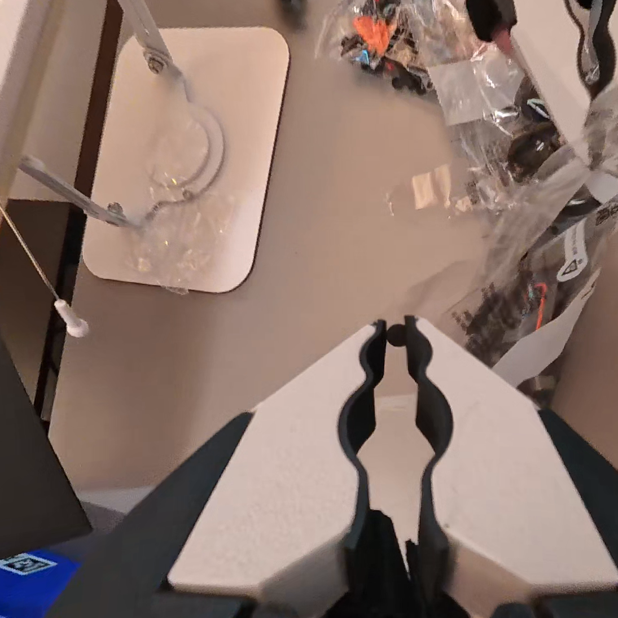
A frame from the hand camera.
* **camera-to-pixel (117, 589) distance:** 0.06 meters
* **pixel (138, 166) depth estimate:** 0.46 meters
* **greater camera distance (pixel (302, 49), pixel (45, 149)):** pixel (45, 149)
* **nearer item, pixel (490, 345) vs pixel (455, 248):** pixel (490, 345)
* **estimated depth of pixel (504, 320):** 0.19 meters
